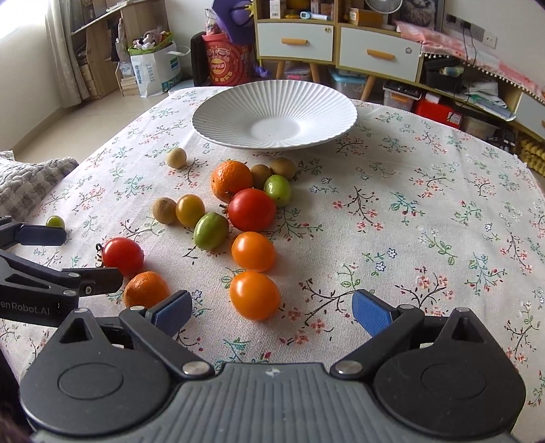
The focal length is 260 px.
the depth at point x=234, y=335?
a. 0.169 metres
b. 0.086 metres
a
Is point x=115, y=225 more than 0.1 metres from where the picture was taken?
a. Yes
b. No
a
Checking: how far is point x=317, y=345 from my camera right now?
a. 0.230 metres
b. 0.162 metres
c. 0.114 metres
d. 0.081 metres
b
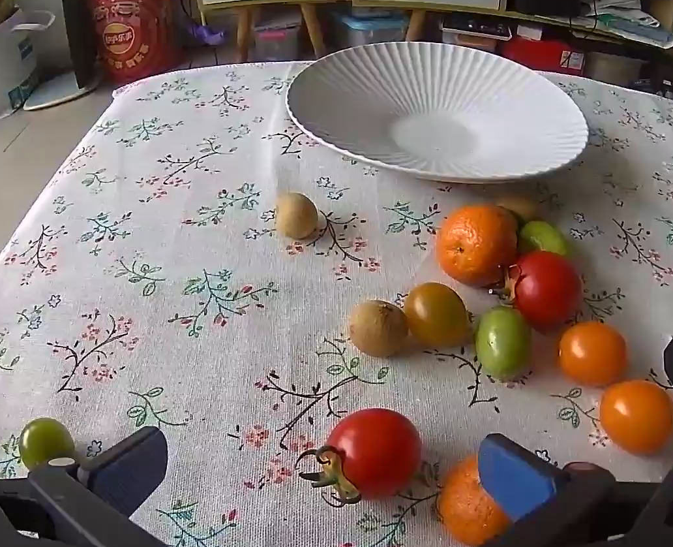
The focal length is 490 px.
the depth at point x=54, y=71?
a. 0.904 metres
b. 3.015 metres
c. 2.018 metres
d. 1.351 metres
d
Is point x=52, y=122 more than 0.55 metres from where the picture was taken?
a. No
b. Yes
b
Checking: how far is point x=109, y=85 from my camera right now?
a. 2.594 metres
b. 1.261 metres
b
